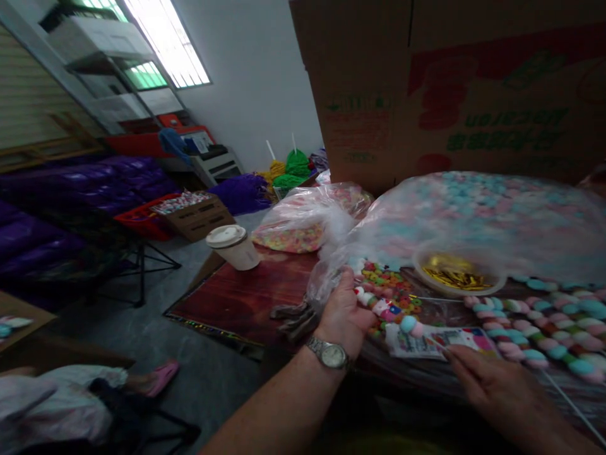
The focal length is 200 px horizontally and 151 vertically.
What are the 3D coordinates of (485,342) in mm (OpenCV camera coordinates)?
(275, 232, 268)

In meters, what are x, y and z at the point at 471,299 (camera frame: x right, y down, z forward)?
(0.309, 0.175, 0.329)

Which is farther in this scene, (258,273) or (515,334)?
(258,273)

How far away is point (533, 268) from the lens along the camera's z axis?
33.8 cm

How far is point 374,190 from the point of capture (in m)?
0.718

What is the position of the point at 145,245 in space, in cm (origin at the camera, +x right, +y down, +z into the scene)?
(-96.9, 15.1, 143.4)

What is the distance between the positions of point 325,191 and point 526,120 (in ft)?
1.765

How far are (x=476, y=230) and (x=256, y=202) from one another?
193.6 centimetres

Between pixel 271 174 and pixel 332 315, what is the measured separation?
212.5cm

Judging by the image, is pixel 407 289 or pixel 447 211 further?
pixel 447 211

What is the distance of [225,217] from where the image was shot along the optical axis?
6.185 feet

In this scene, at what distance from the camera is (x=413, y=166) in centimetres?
58.4

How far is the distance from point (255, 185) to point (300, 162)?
21.57 inches

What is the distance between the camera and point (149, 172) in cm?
215.5

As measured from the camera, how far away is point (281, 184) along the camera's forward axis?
6.412 feet

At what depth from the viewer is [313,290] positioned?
33.6 centimetres

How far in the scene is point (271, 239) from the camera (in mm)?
625

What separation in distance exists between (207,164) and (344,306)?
8.300 ft

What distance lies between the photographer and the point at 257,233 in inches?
25.88

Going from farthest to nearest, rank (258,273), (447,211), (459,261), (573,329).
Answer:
(258,273), (447,211), (459,261), (573,329)

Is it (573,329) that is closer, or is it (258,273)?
(573,329)

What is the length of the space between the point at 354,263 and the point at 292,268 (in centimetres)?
17.2

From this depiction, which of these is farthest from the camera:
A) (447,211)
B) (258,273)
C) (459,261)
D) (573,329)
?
(258,273)
